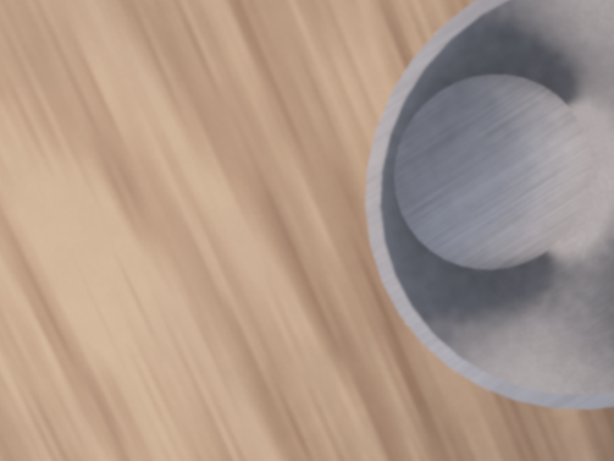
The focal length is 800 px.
Prompt: In this image, which is closer: the spot at pixel [541, 379] or the spot at pixel [465, 163]?
Response: spot at pixel [541, 379]

Prompt: In this image, which is closer: the cup at [576, 186] or the spot at pixel [553, 406]?
Response: spot at pixel [553, 406]

Prompt: In this image, which is closer: the spot at pixel [138, 247] or the spot at pixel [607, 292]?
Response: spot at pixel [607, 292]

Prompt: How far away from the viewer does the spot at pixel [82, 152] sit? Answer in millimetres.
Response: 233

